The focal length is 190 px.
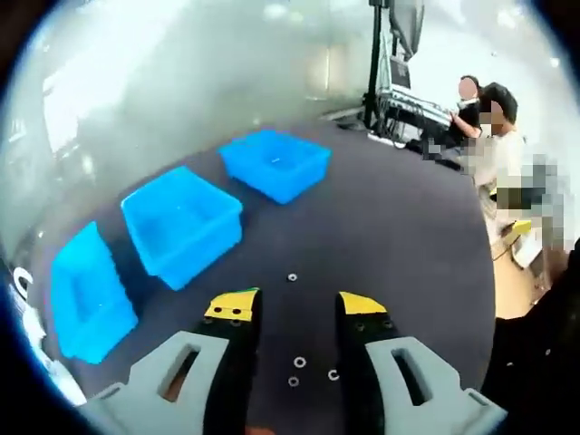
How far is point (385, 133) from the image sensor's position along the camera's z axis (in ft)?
1.77

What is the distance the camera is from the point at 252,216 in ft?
0.85

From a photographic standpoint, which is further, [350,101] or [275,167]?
[350,101]

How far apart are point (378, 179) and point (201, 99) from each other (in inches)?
18.74

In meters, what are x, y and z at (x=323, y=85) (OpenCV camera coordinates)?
(0.135, -0.604, 0.796)

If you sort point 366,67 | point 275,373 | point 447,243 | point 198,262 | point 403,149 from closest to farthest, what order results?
1. point 275,373
2. point 198,262
3. point 447,243
4. point 403,149
5. point 366,67

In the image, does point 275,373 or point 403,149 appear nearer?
point 275,373

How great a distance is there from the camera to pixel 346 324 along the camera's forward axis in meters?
0.07

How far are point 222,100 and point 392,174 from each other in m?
0.49

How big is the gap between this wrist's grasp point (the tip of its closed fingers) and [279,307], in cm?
5.7

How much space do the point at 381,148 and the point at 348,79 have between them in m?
0.78

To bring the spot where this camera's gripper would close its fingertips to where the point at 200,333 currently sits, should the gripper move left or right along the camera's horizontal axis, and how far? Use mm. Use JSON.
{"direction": "left", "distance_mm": 38}

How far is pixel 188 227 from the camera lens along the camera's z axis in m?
0.23

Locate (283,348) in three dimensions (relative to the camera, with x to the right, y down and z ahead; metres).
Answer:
(-0.010, 0.118, 0.131)

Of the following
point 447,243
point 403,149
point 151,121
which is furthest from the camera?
point 403,149

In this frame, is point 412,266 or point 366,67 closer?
point 412,266

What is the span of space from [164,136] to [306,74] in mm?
621

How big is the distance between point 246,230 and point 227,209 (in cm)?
4.4

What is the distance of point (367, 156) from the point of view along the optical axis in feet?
1.39

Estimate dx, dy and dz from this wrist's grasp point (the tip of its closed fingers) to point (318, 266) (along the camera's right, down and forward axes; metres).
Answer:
(0.027, 0.011, 0.074)

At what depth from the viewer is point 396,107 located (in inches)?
20.14

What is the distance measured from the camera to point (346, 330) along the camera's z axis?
67mm

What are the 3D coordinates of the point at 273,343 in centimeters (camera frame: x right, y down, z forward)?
(-1.9, 11.5, 13.4)

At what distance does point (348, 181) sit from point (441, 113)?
0.52m

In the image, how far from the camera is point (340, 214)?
264 millimetres

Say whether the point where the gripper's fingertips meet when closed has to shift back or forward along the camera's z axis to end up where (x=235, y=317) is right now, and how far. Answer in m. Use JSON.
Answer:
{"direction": "back", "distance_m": 0.049}

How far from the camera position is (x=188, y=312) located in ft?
0.48
